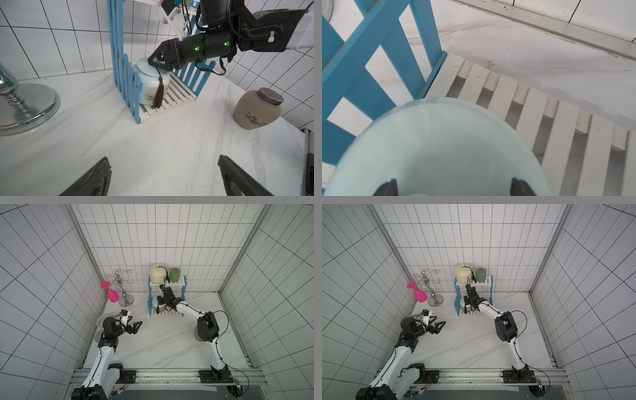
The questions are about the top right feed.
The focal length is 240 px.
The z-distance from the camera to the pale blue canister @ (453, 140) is 11 centimeters.
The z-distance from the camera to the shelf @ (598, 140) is 24 centimeters.
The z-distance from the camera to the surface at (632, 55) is 31 centimeters.
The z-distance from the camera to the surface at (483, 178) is 10 centimeters.
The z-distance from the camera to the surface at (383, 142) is 11 centimeters.
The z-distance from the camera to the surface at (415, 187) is 10 centimeters.
